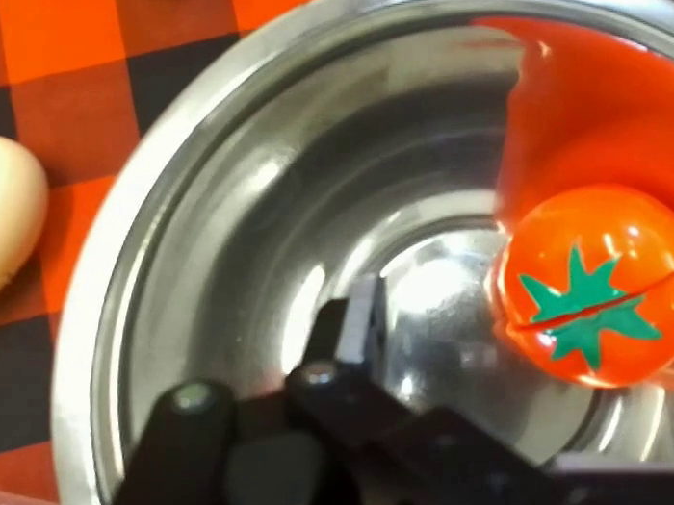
Tell which is farther away: point column 536, row 457 or point column 602, row 118. Answer: Point column 536, row 457
Which one is more in the foreground, point column 673, row 297 or point column 613, row 418? Answer: Point column 673, row 297
Are the camera and point column 462, row 62 separated by more than 10cm? Reply YES or NO. Answer: YES
distance from camera to point column 566, row 122? A rough figure will do. Answer: 19cm
